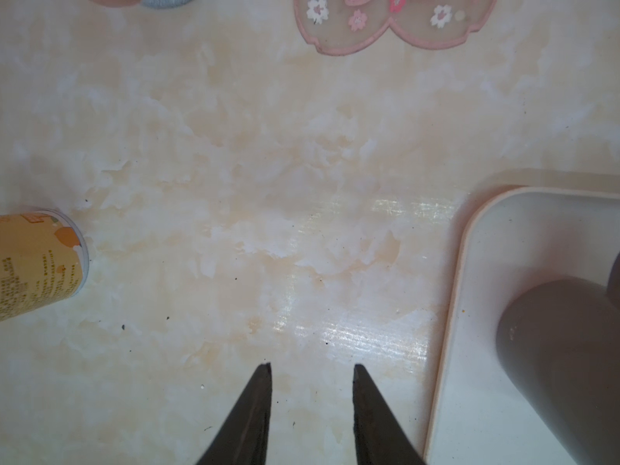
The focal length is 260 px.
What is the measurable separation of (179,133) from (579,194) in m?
0.253

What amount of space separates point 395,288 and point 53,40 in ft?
1.019

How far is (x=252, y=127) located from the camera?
7.12 inches

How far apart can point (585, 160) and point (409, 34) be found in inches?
4.87

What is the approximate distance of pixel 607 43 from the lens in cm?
14.0

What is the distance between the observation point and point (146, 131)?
0.195m

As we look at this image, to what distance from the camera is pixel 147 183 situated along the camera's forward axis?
7.89 inches

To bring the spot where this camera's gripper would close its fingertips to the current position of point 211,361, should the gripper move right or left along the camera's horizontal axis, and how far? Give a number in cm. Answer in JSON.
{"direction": "left", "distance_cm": 8.0}

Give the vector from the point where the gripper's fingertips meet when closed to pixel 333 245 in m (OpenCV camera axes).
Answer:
(0.016, -0.041, 0.086)

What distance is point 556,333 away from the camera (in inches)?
5.01

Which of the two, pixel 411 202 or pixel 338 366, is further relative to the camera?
pixel 338 366

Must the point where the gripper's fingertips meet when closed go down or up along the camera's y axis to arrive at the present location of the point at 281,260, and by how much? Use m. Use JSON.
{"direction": "up", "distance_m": 0.030}

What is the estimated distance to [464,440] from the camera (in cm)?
18.1

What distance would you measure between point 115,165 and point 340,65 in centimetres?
18.3

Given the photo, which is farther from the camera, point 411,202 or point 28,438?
point 28,438

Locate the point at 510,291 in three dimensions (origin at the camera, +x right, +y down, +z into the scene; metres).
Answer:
(0.126, 0.034, 0.163)

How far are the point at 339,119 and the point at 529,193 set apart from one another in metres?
0.123

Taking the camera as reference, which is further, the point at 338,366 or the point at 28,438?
the point at 28,438

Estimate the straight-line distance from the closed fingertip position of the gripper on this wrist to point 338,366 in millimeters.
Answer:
108

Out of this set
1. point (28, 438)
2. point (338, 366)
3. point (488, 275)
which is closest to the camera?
point (488, 275)

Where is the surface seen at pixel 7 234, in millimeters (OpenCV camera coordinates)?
(-204, 1, 176)

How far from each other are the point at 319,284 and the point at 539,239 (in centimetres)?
13.9

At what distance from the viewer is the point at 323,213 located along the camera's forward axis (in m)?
0.180

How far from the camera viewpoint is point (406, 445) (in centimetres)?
6.1

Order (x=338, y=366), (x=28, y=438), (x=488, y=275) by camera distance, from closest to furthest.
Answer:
(x=488, y=275)
(x=338, y=366)
(x=28, y=438)

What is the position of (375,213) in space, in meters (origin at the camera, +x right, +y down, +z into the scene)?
(0.044, -0.012, 0.174)

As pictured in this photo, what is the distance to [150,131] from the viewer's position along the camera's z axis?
0.194 meters
